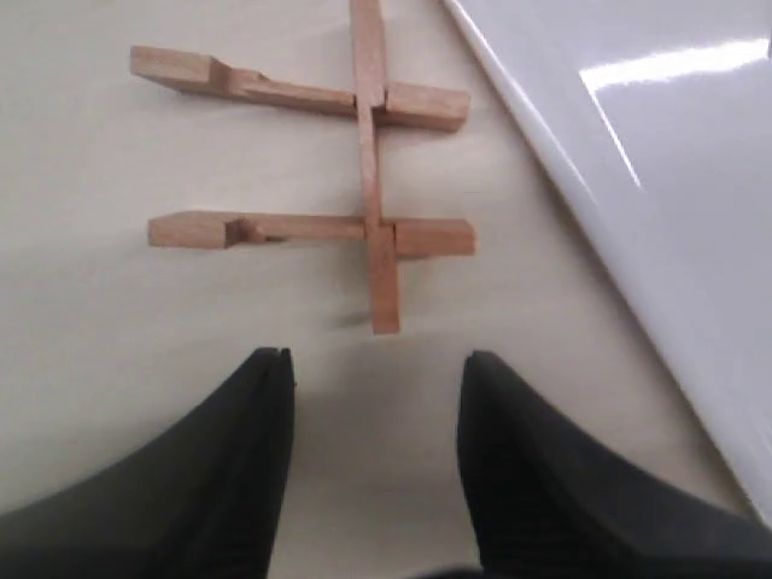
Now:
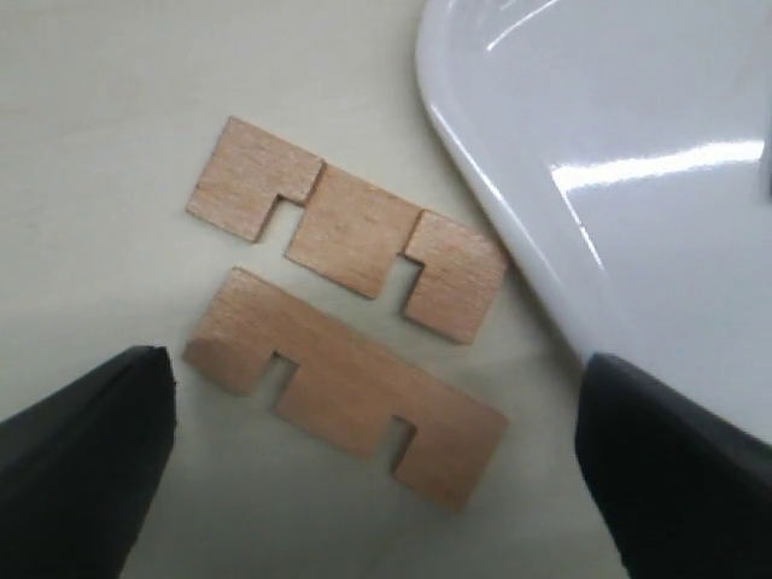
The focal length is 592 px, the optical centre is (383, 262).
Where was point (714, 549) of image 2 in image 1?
on the gripper
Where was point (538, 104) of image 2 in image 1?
out of view
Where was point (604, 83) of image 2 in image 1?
out of view
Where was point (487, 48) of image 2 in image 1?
out of view
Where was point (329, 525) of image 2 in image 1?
[342, 377]
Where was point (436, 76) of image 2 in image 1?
out of view
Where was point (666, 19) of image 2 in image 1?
out of view
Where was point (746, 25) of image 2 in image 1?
out of view
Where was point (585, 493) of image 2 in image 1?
on the gripper
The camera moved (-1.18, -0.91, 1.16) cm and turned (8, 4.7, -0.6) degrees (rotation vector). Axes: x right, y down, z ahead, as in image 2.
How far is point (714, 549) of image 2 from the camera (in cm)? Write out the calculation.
Match in image 1: it moves with the camera, so can't triangulate
Depth by eye ~ 7.0 cm
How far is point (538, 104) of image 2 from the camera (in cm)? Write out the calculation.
Match in image 1: out of view, so can't triangulate
Depth by eye ~ 14.3 cm
